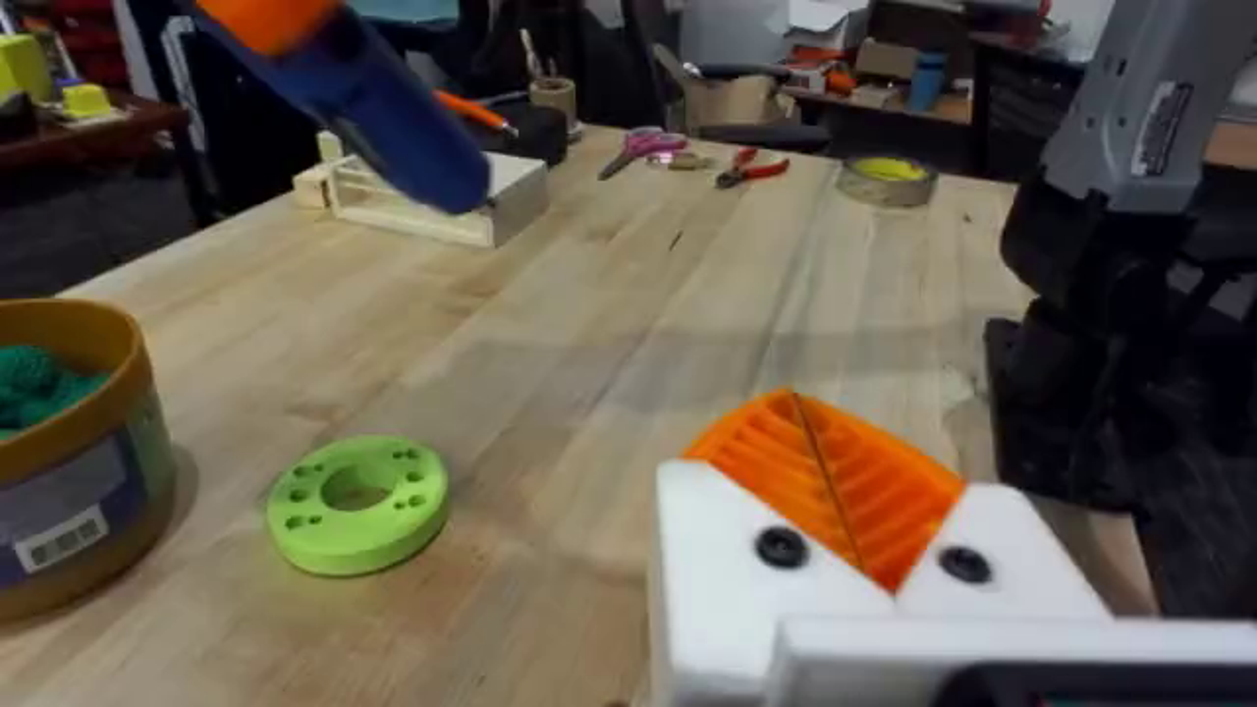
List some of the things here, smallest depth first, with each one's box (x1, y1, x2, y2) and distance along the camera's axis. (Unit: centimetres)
1. brown plastic tub: [0, 299, 175, 621]; 30.6 cm
2. lime green plastic ring: [267, 436, 448, 575]; 38.2 cm
3. white wooden box: [328, 153, 548, 247]; 68.5 cm
4. roll of tape: [837, 157, 937, 208]; 78.1 cm
5. red pliers: [715, 147, 790, 189]; 84.6 cm
6. brown pen cup: [528, 77, 577, 130]; 88.3 cm
7. pink scissors: [599, 126, 687, 181]; 94.2 cm
8. cardboard box: [652, 43, 790, 134]; 147.8 cm
9. blue cup: [907, 51, 947, 112]; 179.1 cm
10. cardboard box: [854, 39, 919, 81]; 186.3 cm

